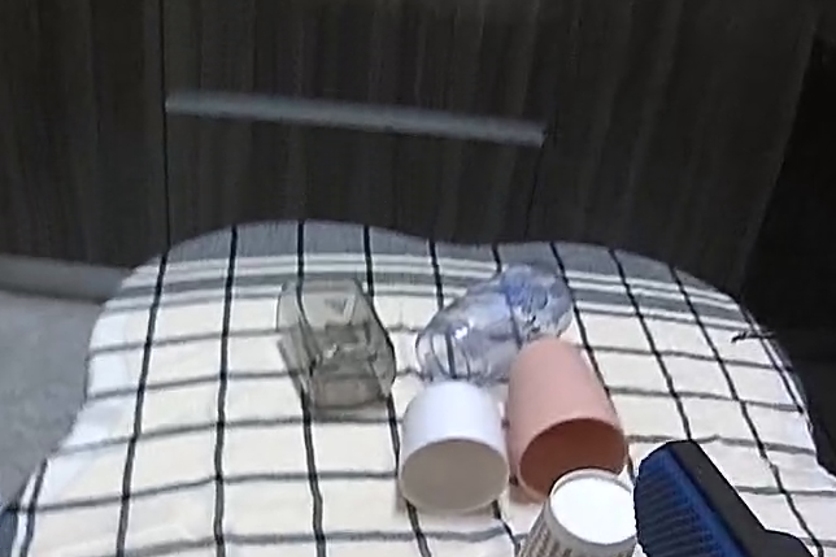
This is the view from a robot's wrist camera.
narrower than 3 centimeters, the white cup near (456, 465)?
nope
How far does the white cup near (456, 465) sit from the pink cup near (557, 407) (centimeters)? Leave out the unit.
7.4
